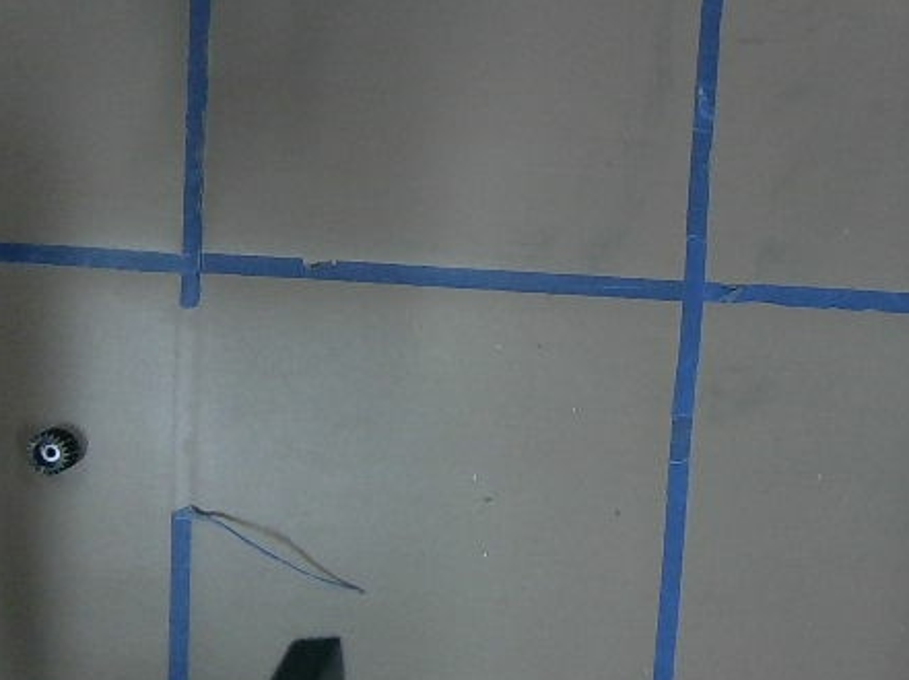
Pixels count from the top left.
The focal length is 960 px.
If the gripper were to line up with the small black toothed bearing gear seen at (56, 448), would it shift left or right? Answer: left
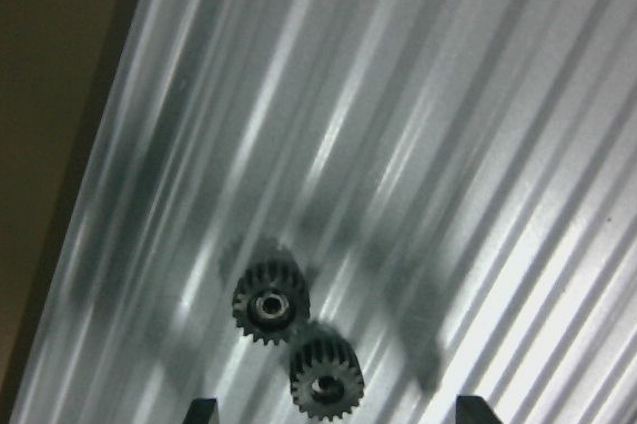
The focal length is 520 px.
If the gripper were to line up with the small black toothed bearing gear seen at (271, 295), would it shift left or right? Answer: left
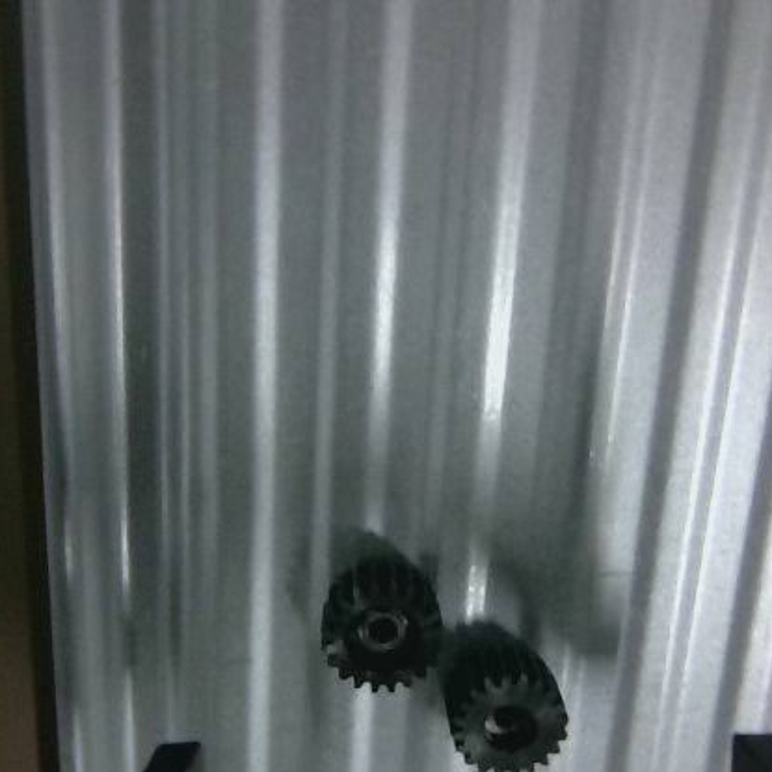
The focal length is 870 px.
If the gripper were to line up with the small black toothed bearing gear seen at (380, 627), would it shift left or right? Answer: left
